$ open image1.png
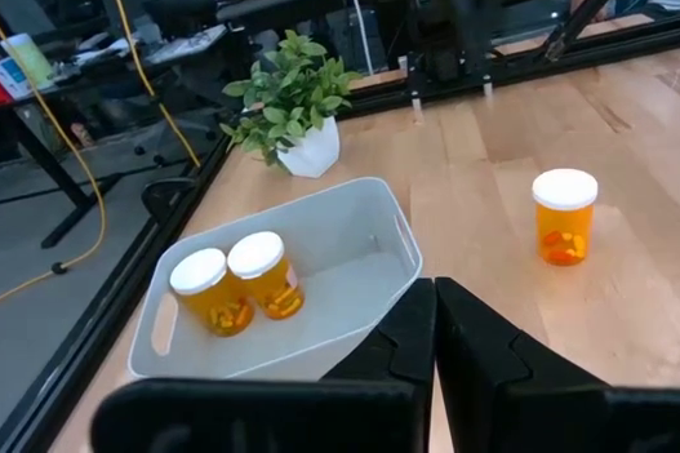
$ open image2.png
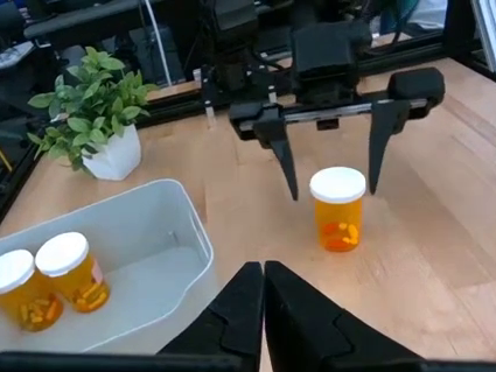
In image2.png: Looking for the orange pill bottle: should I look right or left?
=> right
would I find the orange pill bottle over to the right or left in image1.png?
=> right
